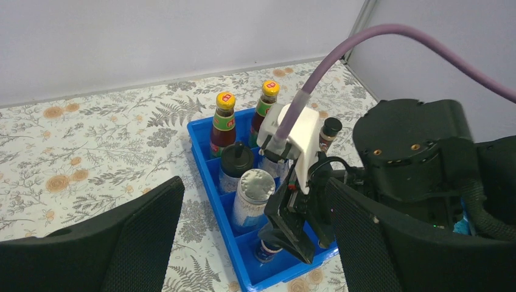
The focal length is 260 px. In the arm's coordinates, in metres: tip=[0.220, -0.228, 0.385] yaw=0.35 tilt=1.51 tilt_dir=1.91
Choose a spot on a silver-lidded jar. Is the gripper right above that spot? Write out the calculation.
Silver-lidded jar: at (257, 185)
Spot straight below the gripper: (224, 289)
Gap right in the image: about 0.033 m
Gap up in the image: about 0.123 m
Image right, in the arm's axes = (cos(yaw), sin(yaw)) = (cos(0.35), sin(0.35)) = (0.939, 0.343)
Image up, in the arm's axes = (-sin(yaw), cos(yaw)) = (-0.343, 0.939)
Move = gap right * image right + gap up * image up = 0.033 * (0.939, 0.343) + 0.123 * (-0.343, 0.939) = (-0.011, 0.127) m
Target = tip + move = (0.220, -0.228) + (-0.011, 0.127) = (0.209, -0.101) m
Length of the move = sqrt((-0.011)^2 + 0.127^2) = 0.127 m
Lined up (within 0.02 m)? 0.127 >= 0.02, so no
